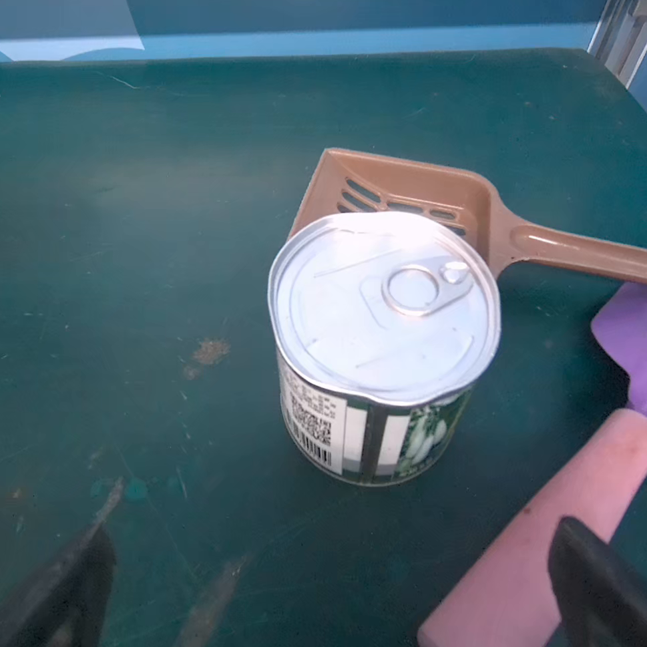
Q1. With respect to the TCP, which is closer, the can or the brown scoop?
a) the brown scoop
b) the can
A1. b)

